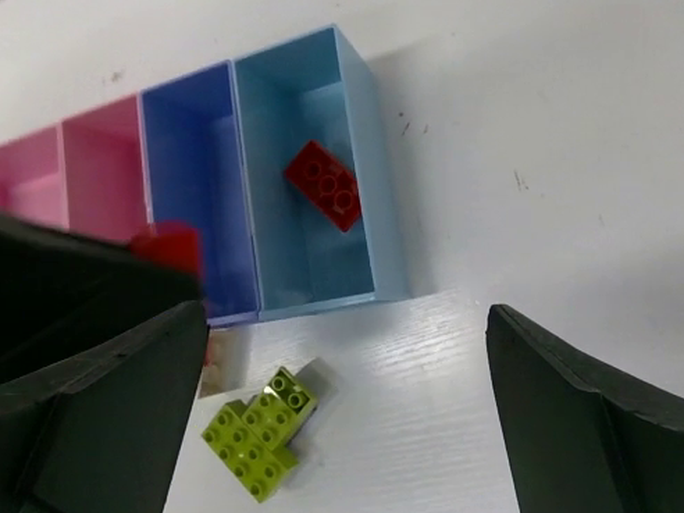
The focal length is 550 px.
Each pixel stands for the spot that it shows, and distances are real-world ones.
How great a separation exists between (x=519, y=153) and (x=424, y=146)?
2.49 inches

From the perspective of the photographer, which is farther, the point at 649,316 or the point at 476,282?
the point at 476,282

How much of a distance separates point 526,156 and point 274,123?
171mm

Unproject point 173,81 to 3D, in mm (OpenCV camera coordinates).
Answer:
(-113, -117, 366)

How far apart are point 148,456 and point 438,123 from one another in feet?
0.997

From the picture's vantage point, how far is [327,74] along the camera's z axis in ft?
1.247

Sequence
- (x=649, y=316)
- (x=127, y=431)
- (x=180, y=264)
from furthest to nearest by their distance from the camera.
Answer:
(x=649, y=316) → (x=180, y=264) → (x=127, y=431)

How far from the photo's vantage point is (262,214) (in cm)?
34.7

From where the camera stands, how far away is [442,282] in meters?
0.357

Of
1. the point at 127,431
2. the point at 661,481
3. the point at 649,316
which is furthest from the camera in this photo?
the point at 649,316

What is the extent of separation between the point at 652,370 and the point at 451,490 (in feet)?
0.467

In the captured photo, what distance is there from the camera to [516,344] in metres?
0.119

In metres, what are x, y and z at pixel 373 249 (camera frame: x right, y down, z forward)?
(0.018, -0.004, 0.310)

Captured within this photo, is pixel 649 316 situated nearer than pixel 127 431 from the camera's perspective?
No

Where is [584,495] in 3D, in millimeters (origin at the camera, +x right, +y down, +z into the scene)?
(37, 37, 83)

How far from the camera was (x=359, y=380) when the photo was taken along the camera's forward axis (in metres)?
0.374

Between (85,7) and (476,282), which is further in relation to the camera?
(85,7)

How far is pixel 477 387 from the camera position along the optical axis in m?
0.343

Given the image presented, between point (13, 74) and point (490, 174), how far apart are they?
1.536 ft

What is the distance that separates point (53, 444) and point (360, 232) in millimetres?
307

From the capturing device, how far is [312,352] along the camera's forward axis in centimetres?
38.9

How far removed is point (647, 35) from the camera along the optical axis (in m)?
0.321

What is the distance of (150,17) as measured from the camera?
47.2 cm
